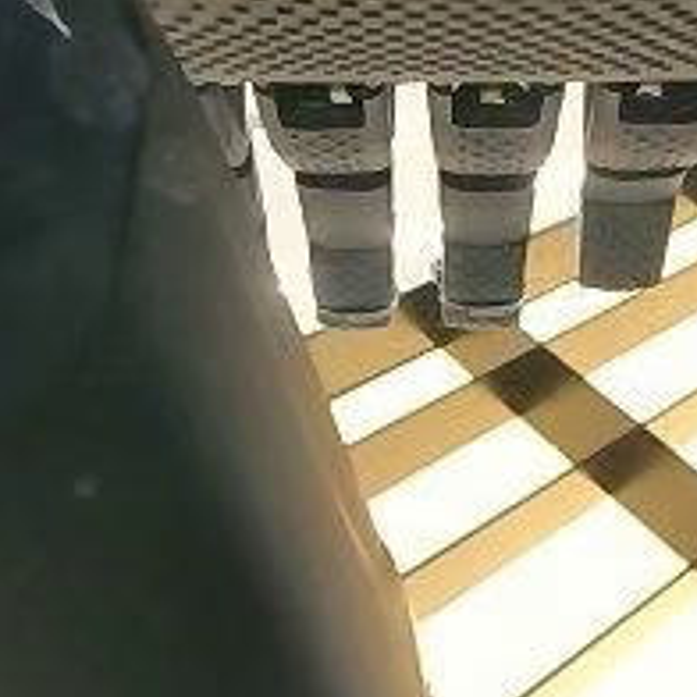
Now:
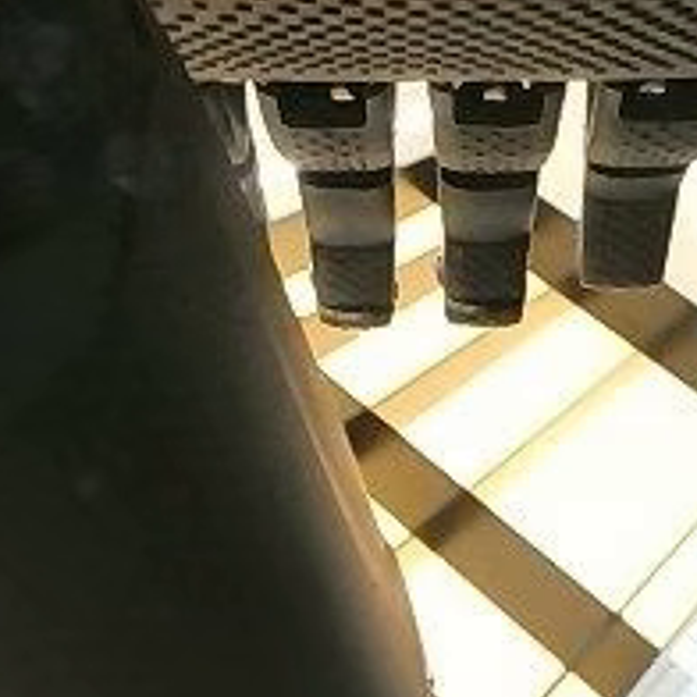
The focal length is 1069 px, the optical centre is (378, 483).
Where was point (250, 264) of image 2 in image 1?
on the gripper
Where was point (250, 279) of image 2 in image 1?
on the gripper
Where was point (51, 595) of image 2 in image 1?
on the gripper
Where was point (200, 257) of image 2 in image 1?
on the gripper
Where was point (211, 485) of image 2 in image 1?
on the gripper
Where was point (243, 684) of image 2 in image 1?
on the gripper
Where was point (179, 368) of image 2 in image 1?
on the gripper
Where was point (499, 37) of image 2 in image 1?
on the gripper
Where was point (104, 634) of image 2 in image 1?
on the gripper
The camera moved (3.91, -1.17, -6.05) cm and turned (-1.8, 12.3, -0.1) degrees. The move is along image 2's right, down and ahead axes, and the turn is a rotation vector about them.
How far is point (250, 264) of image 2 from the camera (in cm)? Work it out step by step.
Same point in image 1: it moves with the camera, so can't triangulate
Depth by eye ≈ 6.4 cm
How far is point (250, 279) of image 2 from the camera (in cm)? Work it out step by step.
Same point in image 1: it moves with the camera, so can't triangulate
Depth by eye ≈ 6.3 cm
